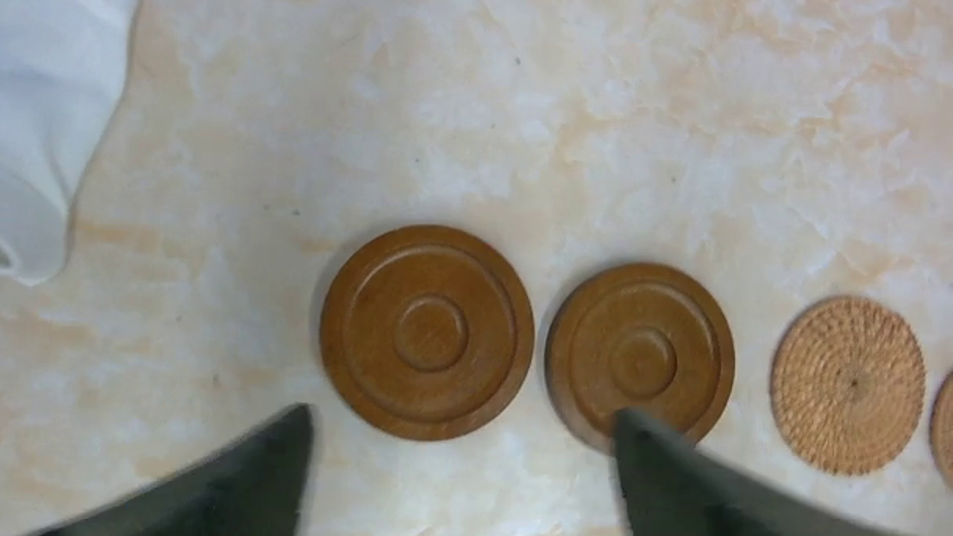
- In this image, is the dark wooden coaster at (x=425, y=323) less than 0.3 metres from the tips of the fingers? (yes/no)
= Yes.
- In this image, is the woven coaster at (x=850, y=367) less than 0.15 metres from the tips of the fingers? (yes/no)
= No.
